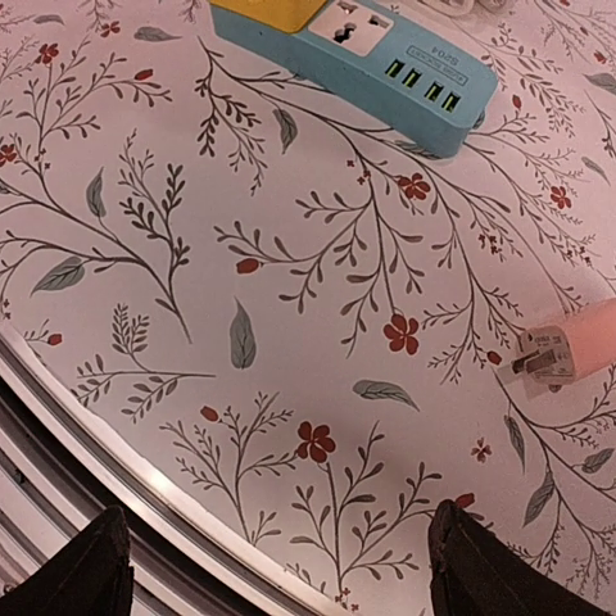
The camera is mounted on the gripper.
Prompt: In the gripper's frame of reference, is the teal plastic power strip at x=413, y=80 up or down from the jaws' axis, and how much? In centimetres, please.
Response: In gripper coordinates, the vertical correction needed to align with the teal plastic power strip at x=413, y=80 is 10.8 cm up.

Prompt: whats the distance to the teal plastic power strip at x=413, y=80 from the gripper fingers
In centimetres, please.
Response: The fingertips are 19.5 cm from the teal plastic power strip at x=413, y=80.

